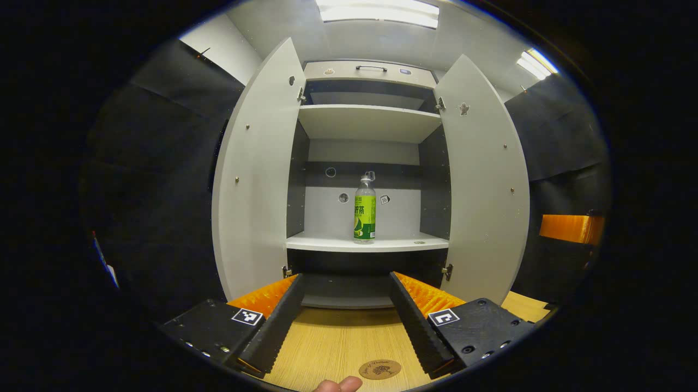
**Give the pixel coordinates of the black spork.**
Not visible

**how far is the point at (383,195) from the point at (299,223) in real life
Answer in centimetres.**
33.8

**Can you see an upright green-labelled bottle?**
Yes

